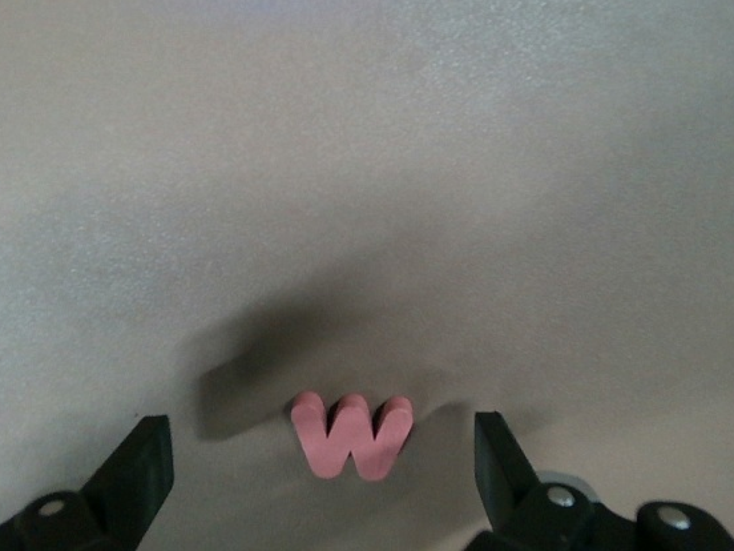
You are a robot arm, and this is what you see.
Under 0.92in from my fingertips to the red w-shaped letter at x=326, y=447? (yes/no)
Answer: Yes.
